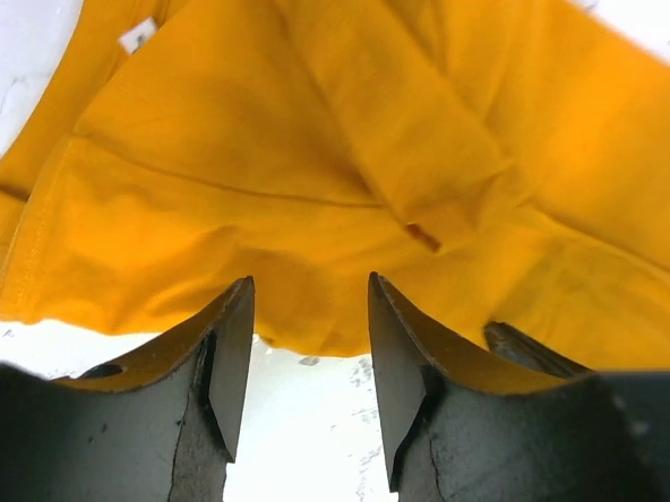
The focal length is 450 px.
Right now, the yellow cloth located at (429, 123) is 0.084 meters from the gripper tips.
